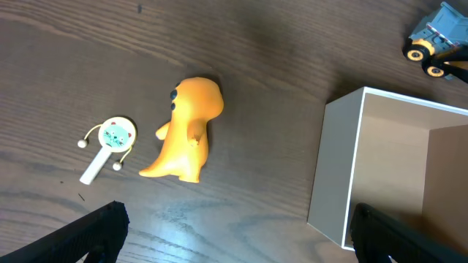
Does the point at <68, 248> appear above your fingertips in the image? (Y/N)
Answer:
N
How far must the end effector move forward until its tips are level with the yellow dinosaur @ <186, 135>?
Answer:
18.6 centimeters
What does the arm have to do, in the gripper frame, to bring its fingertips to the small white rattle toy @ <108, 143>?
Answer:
17.8 centimeters to the left, 8.8 centimeters down and 21.8 centimeters forward
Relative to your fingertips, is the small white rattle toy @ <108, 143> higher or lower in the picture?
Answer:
higher
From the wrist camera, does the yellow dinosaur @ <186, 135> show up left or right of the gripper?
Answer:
left
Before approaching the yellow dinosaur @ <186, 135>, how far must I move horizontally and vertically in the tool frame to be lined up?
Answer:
6.0 centimeters to the left and 5.9 centimeters down
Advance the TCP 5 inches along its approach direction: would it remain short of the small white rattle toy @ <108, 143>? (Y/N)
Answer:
Y
